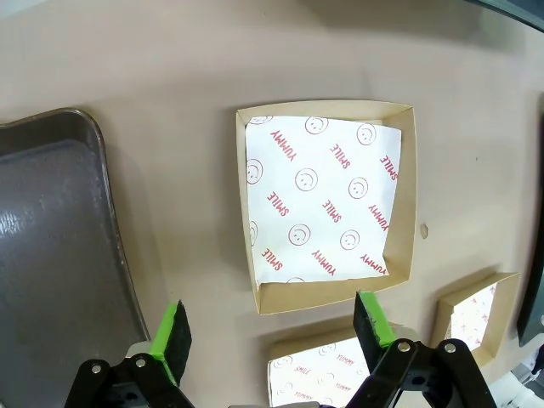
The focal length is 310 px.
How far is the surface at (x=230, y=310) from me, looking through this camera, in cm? 24.3
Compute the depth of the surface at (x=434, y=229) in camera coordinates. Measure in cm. 26.8
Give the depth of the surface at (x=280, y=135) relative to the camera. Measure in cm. 21.8
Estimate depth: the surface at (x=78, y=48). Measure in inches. 6.9
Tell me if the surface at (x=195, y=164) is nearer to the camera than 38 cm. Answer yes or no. Yes.
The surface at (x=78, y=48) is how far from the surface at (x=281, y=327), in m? 0.282
